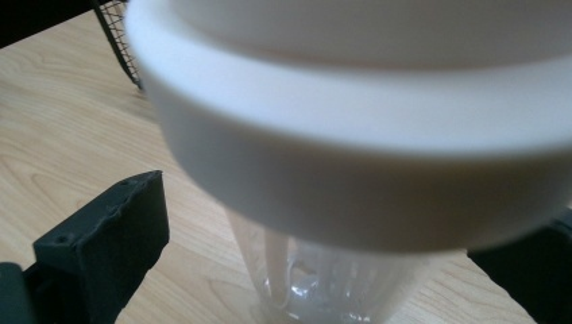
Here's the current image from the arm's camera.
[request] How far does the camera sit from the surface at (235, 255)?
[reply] It's roughly 19.3 cm from the lens.
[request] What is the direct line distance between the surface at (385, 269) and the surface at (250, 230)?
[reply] ~9.1 cm
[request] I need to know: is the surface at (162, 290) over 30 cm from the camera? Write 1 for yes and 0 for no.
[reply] 0
